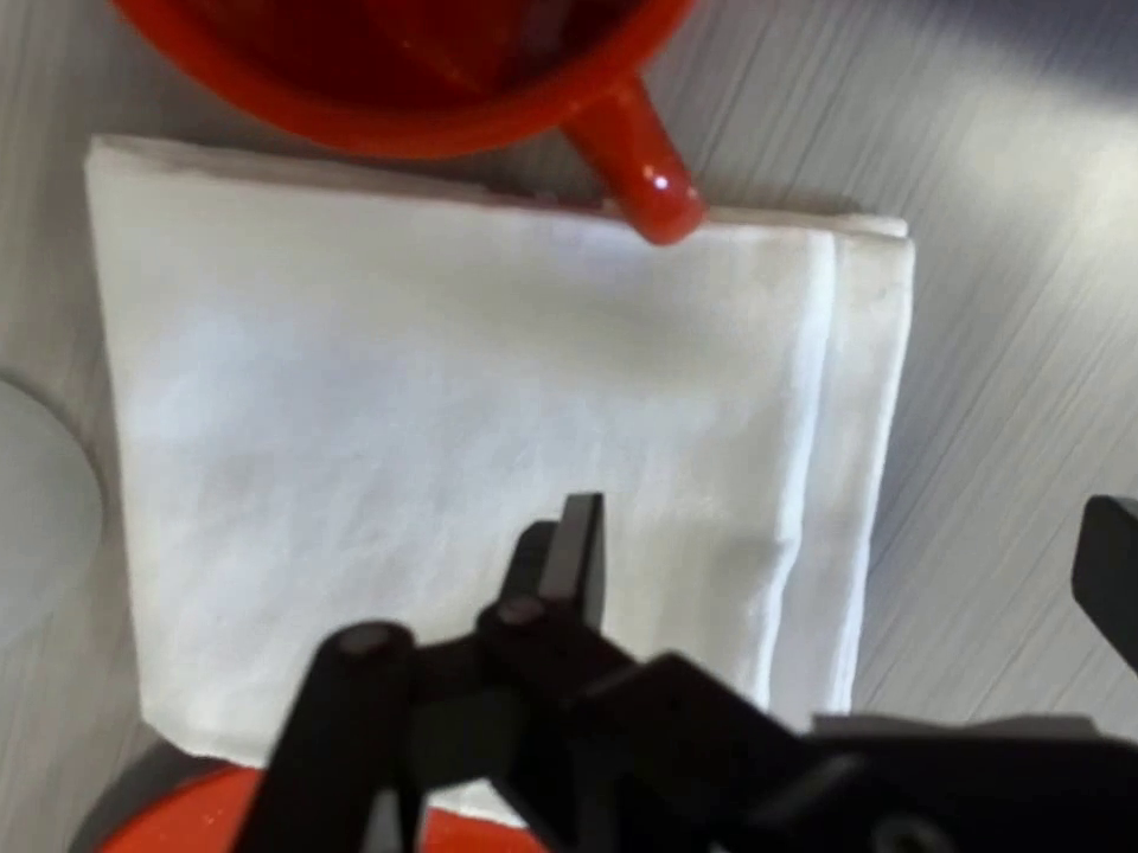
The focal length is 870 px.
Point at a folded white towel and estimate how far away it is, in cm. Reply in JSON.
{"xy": [447, 390], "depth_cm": 18.7}
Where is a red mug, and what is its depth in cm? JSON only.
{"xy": [423, 126], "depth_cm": 13.1}
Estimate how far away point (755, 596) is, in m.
0.193
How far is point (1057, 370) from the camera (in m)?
0.197
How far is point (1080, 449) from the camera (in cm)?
20.3
